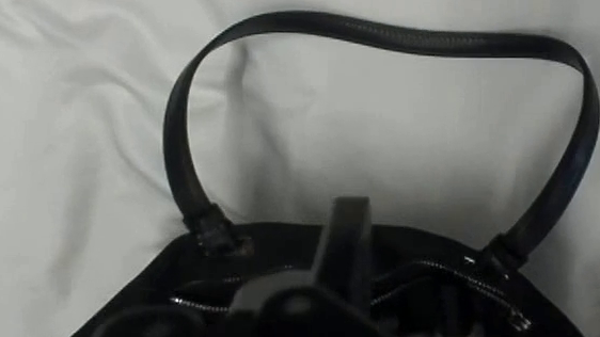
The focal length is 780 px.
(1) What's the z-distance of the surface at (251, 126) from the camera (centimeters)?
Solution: The depth of the surface at (251, 126) is 48.3 cm.
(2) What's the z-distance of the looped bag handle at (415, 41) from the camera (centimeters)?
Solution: The depth of the looped bag handle at (415, 41) is 43.8 cm.
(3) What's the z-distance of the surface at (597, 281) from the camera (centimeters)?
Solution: The depth of the surface at (597, 281) is 44.9 cm.
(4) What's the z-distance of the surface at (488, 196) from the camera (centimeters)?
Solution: The depth of the surface at (488, 196) is 45.5 cm.
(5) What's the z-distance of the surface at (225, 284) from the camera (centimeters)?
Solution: The depth of the surface at (225, 284) is 42.9 cm.
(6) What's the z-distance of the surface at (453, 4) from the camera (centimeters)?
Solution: The depth of the surface at (453, 4) is 42.9 cm.
